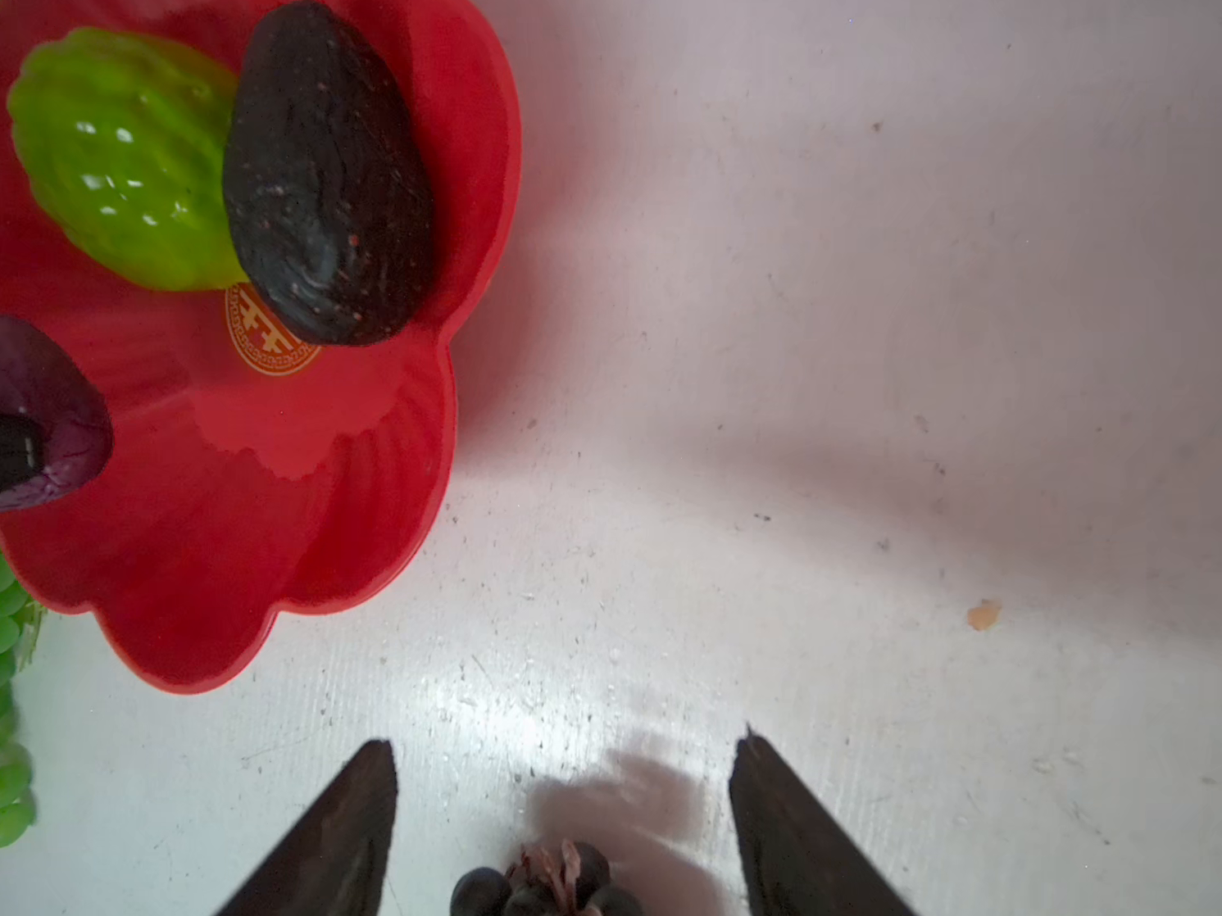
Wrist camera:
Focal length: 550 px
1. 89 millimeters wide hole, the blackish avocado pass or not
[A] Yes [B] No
A
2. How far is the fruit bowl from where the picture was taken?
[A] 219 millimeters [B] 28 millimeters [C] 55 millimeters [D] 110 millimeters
A
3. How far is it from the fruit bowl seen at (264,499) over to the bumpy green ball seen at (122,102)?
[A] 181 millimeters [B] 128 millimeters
B
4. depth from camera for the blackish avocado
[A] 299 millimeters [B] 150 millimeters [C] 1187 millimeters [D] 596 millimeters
B
